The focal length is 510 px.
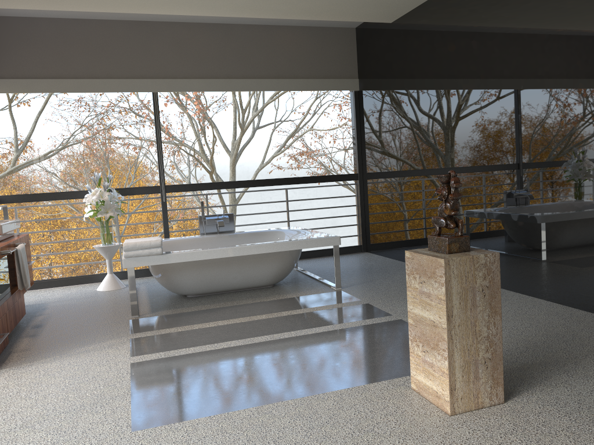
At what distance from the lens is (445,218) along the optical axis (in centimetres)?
238

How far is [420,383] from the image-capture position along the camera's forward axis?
2.47 metres

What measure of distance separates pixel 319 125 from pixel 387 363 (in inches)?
250

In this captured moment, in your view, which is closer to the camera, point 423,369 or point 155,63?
point 423,369

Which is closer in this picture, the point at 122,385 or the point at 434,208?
the point at 122,385

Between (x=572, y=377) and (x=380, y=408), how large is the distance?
102 centimetres

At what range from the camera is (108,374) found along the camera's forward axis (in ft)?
9.93

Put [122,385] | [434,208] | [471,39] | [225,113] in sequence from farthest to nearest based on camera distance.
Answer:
[225,113], [434,208], [471,39], [122,385]

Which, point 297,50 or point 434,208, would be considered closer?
point 434,208

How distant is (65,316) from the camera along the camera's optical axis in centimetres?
447

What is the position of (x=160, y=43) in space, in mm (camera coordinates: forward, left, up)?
(6038, 1603, 2047)

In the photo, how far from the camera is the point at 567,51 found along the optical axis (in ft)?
12.0

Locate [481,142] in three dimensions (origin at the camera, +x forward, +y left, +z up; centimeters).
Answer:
(460, -165, 67)

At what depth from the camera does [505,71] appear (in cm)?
424

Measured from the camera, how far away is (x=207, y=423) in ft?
7.62

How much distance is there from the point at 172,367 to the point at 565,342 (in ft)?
7.72

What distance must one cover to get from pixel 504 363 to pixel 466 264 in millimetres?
920

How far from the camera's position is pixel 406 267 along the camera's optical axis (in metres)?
2.51

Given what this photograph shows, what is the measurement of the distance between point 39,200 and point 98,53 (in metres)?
1.79

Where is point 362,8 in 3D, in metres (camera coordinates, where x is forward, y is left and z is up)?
(5.33, -0.68, 2.17)

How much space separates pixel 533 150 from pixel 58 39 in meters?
5.02

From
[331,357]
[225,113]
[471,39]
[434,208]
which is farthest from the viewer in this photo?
[225,113]

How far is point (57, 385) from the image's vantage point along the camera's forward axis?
2.89 metres
